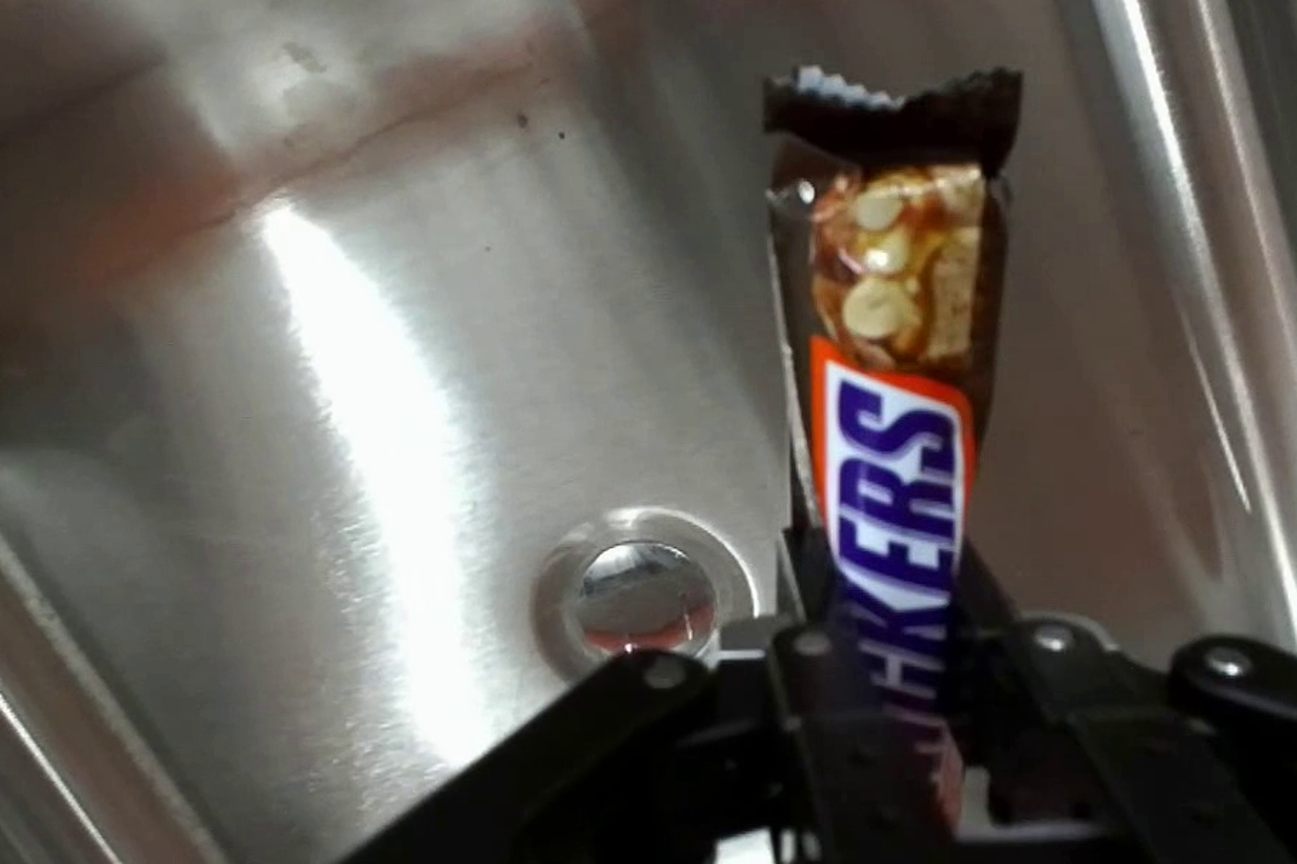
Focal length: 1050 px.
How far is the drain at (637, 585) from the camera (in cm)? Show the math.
Real size: about 6.3 cm
Edges: (535, 599), (744, 572)
Size in pixels = sqrt((744 - 535)^2 + (599 - 572)^2) = 211 px
Depth = focal length * real size / size in pixels = 1050 * 6.3 / 211 = 31.4 cm
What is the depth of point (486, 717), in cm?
32.4
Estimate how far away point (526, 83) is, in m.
0.26
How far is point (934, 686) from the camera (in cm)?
14.6
